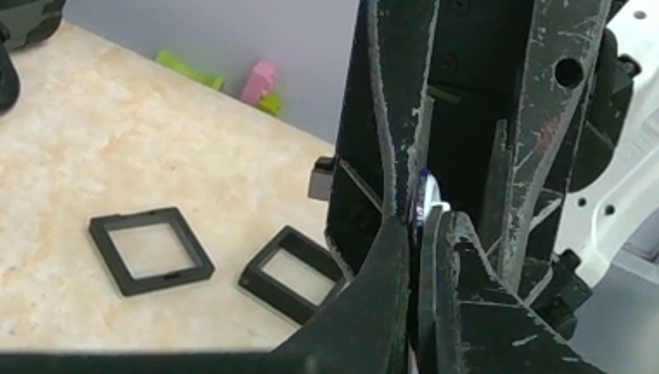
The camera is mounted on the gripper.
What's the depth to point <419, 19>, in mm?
196 millimeters
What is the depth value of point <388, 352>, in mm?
82 millimeters
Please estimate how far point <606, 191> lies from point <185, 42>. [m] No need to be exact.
0.52 meters
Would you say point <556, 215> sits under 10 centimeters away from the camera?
Nope
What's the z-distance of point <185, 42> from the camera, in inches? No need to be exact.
33 inches
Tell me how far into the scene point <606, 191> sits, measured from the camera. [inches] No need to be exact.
19 inches
